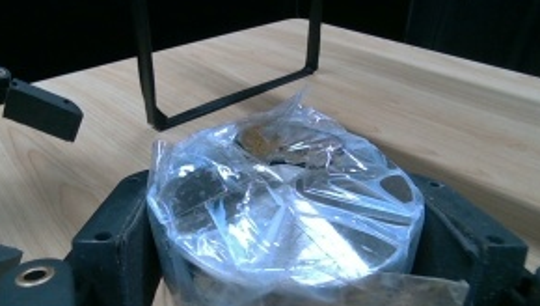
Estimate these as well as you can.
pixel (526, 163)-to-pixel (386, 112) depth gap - 6.4 cm
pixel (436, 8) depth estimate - 137.9 cm
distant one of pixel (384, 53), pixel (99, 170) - Pixel (384, 53)
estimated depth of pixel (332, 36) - 56.0 cm
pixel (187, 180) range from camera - 6.7 cm
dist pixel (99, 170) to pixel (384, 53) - 36.9 cm
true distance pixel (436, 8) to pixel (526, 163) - 123.3 cm
